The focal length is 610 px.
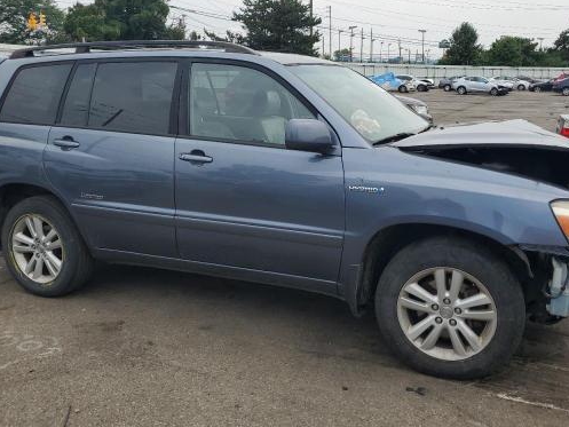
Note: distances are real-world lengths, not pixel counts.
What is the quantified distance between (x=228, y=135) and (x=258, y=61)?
503mm

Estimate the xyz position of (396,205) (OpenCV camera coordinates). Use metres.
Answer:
(0.60, -0.04, 3.29)

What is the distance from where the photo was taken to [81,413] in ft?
9.98

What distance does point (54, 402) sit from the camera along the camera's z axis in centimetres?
315

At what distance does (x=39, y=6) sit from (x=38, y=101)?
7690cm

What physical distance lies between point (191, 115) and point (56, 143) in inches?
42.7

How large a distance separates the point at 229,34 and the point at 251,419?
175 feet

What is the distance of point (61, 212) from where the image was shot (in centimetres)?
446

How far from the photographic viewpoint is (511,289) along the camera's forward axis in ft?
10.3

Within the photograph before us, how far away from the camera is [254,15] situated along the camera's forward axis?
53442 millimetres

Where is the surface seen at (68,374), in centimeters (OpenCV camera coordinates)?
(-120, 89, 342)

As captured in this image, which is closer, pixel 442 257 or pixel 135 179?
pixel 442 257

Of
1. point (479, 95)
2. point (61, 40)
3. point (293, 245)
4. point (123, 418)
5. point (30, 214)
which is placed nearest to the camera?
point (123, 418)

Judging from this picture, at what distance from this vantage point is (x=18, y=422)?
2.97m

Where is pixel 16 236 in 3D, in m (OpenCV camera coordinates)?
(-2.01, 0.17, 4.63)

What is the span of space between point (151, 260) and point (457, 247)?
208 cm

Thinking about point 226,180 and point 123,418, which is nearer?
point 123,418

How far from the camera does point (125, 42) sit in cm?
442

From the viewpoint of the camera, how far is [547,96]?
46.4 m

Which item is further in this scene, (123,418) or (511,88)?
(511,88)

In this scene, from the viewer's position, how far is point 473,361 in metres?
3.27

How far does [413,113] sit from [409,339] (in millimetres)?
1886

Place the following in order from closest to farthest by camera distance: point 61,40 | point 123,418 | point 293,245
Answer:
1. point 123,418
2. point 293,245
3. point 61,40
